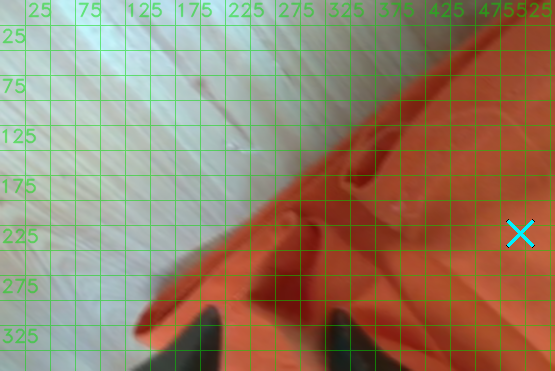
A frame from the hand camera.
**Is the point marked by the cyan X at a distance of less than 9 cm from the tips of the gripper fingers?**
Yes

